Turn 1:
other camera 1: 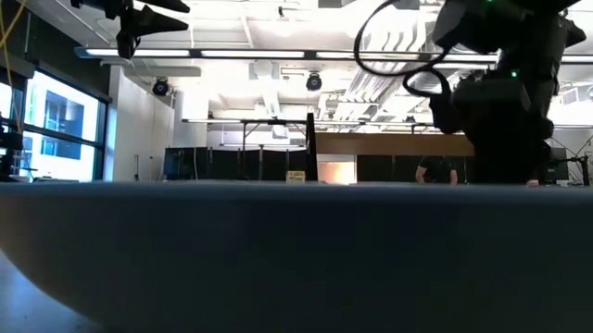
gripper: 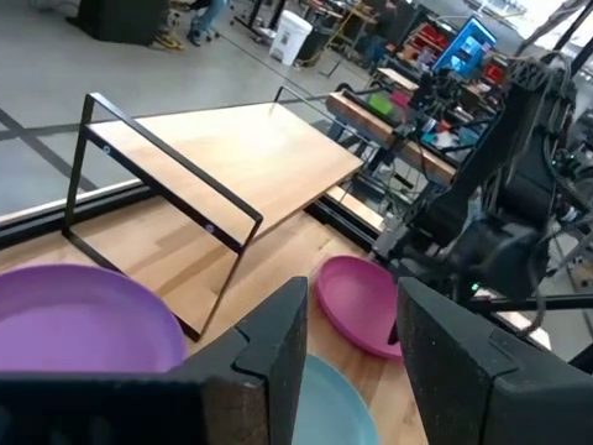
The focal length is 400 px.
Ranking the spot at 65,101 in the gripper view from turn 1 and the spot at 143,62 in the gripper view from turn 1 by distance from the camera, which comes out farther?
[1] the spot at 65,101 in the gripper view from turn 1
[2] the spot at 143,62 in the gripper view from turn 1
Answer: [2]
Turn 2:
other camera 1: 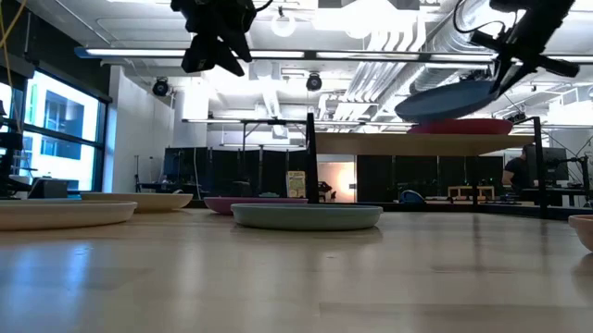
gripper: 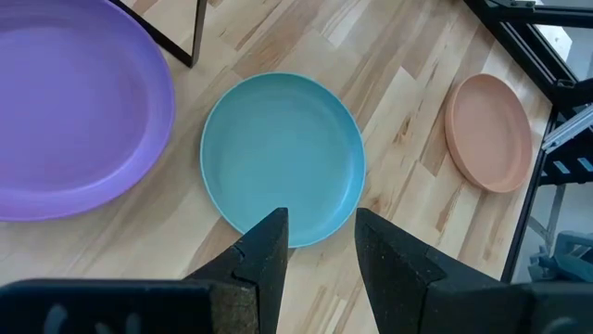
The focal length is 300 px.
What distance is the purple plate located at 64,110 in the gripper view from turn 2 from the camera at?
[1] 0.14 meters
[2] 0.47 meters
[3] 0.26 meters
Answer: [3]
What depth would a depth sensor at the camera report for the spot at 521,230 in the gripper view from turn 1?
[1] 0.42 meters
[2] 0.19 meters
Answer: [1]
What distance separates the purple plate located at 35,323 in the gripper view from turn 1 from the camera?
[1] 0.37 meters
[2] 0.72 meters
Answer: [1]
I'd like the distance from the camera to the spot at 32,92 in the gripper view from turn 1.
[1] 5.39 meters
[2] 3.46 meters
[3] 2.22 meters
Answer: [3]
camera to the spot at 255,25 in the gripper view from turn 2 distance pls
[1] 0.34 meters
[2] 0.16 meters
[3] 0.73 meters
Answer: [1]
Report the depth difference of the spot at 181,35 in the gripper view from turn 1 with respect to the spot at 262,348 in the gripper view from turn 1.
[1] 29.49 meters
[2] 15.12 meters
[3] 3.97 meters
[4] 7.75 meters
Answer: [3]
